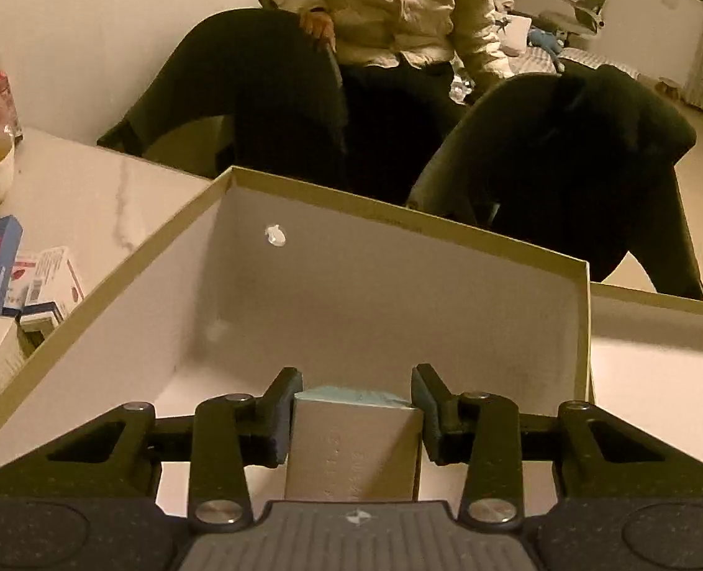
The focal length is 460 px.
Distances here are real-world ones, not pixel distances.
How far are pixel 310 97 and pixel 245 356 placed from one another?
64.3 cm

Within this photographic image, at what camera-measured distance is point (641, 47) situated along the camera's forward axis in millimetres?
3225

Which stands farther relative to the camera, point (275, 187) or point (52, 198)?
point (52, 198)

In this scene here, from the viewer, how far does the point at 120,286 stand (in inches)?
9.20

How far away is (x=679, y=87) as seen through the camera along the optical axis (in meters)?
3.303

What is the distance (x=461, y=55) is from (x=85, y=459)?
111.0 centimetres

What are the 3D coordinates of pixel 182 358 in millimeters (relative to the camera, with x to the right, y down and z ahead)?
(-122, 53, 317)

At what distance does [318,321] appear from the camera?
35.6 centimetres

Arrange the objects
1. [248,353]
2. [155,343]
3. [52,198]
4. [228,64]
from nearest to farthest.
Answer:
[155,343], [248,353], [52,198], [228,64]

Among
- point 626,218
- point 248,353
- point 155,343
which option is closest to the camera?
point 155,343

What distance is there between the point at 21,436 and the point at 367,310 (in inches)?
9.45

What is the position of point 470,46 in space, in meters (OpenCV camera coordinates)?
(0.274, -0.549, 0.946)

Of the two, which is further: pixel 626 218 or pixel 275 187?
pixel 626 218

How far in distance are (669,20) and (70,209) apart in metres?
4.714

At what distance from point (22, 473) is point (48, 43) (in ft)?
3.038

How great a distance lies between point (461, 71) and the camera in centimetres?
100.3

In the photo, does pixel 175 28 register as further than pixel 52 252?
Yes

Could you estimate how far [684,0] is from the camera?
2815 mm

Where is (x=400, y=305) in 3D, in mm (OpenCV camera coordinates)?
(33, 14, 318)

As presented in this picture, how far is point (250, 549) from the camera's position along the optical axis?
0.163 ft

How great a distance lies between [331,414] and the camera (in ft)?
0.346

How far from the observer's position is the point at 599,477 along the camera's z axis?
0.061 m

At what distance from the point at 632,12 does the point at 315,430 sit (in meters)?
4.622
